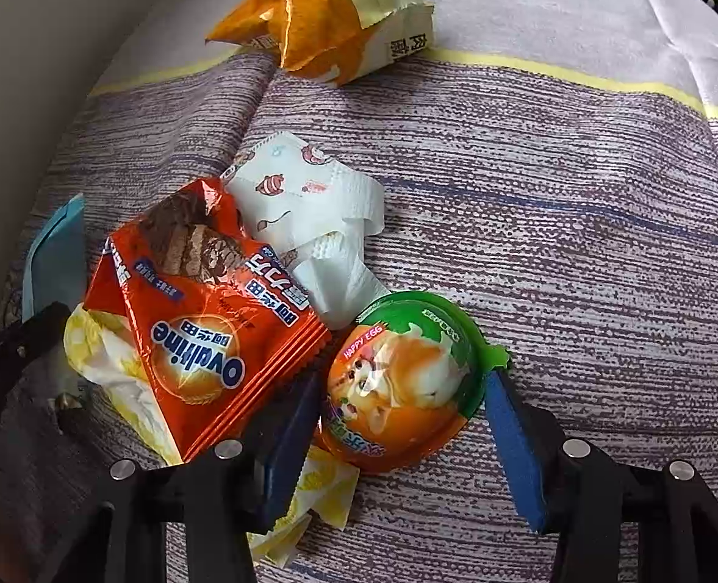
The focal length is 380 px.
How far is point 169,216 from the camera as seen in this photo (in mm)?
132

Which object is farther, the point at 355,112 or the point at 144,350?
the point at 355,112

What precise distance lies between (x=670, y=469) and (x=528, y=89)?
0.172 metres

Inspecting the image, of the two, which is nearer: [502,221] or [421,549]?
[421,549]

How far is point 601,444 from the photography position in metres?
0.105

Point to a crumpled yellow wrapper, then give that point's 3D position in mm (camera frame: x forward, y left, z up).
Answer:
(122, 372), at (121, 92, -31)

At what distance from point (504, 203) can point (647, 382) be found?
0.301ft

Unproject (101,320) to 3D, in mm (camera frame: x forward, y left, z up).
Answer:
(126, 105, -12)

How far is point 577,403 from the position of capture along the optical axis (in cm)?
11.2

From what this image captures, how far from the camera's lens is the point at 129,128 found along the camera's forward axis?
0.215m

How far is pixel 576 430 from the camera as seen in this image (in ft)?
0.360

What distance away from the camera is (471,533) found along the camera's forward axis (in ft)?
0.354

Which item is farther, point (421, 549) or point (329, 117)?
point (329, 117)

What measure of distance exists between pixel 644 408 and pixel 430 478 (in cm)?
8.4

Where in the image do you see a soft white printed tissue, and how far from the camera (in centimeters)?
(311, 218), 14.8 centimeters

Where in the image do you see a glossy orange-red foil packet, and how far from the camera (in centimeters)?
(207,330), 11.4 centimeters

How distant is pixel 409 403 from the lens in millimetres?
105

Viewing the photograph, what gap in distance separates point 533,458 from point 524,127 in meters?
0.141

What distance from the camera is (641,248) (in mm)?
120

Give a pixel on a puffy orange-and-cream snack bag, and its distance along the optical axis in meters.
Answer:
[324,18], 0.129 meters

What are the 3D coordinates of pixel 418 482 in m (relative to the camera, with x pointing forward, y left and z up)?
(0.118, -0.019, -0.067)

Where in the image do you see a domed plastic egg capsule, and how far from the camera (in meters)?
[403, 378], 0.106 meters
